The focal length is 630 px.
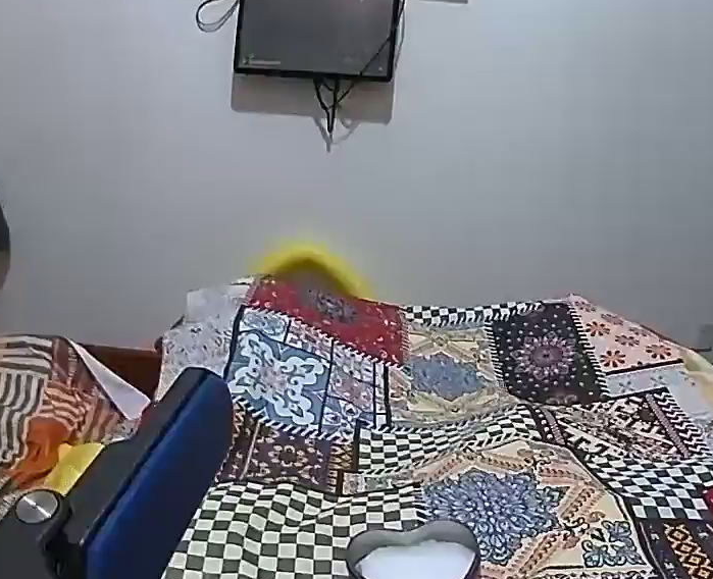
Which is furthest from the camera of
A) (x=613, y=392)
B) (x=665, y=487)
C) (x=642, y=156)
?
(x=642, y=156)

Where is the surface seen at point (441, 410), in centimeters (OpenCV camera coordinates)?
(10.7, 16.0, 81.3)

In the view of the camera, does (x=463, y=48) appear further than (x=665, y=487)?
Yes

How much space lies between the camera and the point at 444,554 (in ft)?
1.503

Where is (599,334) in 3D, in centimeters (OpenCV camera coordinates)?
(37.7, 7.8, 93.5)

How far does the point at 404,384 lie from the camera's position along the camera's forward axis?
867mm

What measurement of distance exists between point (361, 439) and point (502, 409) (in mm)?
176

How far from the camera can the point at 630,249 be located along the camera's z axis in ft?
5.485

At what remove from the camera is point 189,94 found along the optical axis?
153.8 cm

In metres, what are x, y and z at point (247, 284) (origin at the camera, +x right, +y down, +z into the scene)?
(-0.170, -0.004, 0.967)

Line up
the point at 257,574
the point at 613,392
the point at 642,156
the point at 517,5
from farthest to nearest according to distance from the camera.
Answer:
the point at 642,156 > the point at 517,5 > the point at 613,392 > the point at 257,574

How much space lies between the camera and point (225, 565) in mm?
461

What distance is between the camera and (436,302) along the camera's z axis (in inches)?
67.28

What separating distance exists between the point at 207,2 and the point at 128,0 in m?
0.229

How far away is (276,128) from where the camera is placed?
1567 mm

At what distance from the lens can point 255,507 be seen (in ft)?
1.755

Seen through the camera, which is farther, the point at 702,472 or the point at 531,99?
the point at 531,99

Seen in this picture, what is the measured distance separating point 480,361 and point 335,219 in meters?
0.782

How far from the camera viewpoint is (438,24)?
1483mm

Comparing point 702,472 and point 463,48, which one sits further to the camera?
point 463,48

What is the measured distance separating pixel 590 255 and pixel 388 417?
1.118 metres

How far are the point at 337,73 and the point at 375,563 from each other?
1.240 m

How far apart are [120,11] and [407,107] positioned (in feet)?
2.692
